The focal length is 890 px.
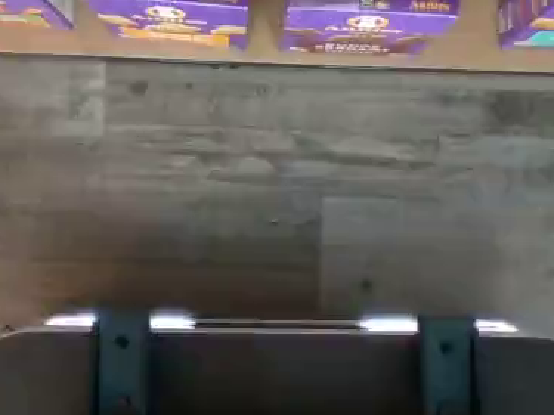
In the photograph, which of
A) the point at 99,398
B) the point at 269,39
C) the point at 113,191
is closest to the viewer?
the point at 99,398

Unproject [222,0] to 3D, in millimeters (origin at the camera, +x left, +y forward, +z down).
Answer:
(45, 723, -168)

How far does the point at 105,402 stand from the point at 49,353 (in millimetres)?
67

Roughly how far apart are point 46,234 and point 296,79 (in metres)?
0.332

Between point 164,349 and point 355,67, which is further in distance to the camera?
point 355,67

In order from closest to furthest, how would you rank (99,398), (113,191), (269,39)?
(99,398) → (269,39) → (113,191)

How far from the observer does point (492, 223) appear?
3.313ft

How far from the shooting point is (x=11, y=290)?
39.15 inches

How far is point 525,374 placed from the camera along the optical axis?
2.216 ft

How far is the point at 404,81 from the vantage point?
1006mm

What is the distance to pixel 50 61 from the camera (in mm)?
991

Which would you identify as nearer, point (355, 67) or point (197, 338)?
point (197, 338)

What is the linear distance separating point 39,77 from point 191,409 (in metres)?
0.484

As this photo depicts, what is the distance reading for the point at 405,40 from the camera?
827mm

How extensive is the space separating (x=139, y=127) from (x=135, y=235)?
0.122m

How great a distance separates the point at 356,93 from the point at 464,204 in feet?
0.564

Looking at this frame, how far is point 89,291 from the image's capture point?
99.7 cm

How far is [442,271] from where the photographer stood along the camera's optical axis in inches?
39.72

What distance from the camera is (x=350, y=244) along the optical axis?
3.298 ft

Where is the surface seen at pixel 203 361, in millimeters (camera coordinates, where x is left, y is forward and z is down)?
(56, 670, 116)

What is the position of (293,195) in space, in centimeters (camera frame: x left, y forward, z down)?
(-1.8, 100.2, -1.3)

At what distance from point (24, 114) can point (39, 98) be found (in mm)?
25

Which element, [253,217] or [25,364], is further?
[253,217]
